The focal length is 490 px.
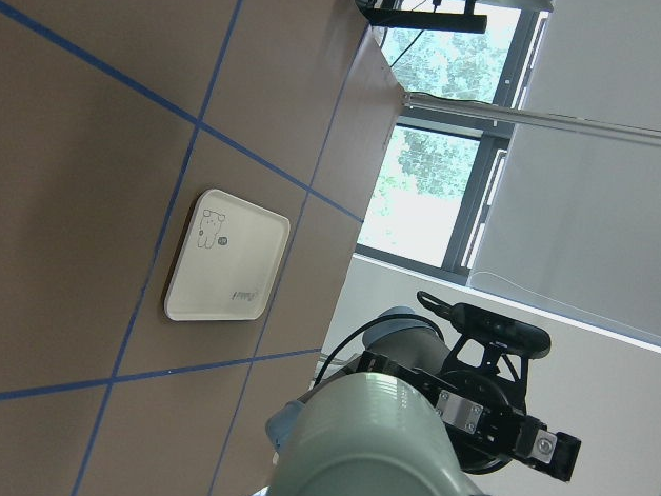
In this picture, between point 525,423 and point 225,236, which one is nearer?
point 525,423

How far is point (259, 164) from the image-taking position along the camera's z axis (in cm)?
88.8

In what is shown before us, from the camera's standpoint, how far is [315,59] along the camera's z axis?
3.130 feet

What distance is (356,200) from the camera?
134.5cm

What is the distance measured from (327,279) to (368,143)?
381 millimetres

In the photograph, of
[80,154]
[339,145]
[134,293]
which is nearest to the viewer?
[80,154]

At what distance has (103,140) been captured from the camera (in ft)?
1.92

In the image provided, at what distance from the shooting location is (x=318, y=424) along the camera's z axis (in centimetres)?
13.5

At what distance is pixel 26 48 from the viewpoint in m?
0.48

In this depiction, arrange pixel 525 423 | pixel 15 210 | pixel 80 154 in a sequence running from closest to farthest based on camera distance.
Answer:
pixel 525 423
pixel 15 210
pixel 80 154

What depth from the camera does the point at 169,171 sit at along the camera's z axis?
0.70 metres

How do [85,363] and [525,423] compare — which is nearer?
[525,423]

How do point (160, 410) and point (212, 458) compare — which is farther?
point (212, 458)

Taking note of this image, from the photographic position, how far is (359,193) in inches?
52.98

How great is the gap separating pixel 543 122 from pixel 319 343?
843 millimetres

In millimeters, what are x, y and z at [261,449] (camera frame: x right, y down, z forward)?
(-177, 517, 1251)

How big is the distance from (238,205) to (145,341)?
27.2cm

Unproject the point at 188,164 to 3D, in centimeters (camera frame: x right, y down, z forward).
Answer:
(-21.0, -12.3, 72.6)

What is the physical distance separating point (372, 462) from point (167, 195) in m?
0.65

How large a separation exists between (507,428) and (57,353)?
0.54 meters

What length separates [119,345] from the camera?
702 millimetres

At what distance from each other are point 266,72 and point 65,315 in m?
0.49

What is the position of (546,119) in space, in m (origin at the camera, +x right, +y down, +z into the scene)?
(0.549, -0.326, 1.242)
